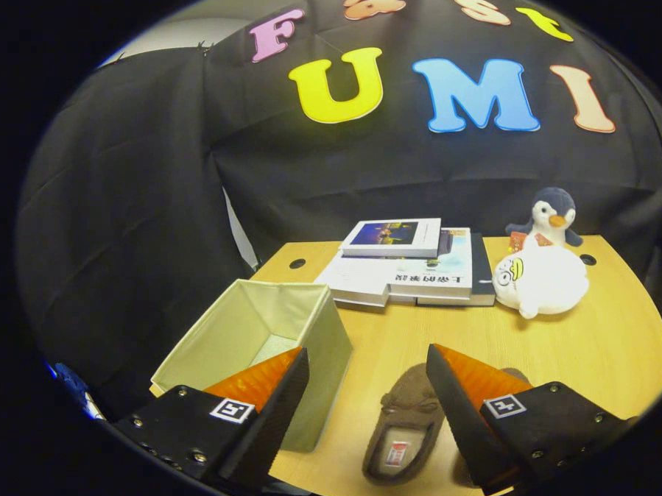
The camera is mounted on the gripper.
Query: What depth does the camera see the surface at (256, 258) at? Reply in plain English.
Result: It's 1202 mm away.
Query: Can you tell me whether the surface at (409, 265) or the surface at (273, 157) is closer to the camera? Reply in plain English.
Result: The surface at (409, 265) sits closer.
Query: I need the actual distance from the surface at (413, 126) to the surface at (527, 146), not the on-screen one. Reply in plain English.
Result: Looks like 360 mm.
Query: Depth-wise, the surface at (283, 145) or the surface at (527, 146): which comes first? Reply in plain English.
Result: The surface at (527, 146) is the nearer one.
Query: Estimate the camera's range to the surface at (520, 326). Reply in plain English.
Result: Close to 310 mm.
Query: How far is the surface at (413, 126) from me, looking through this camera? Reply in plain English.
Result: About 617 mm from the camera.
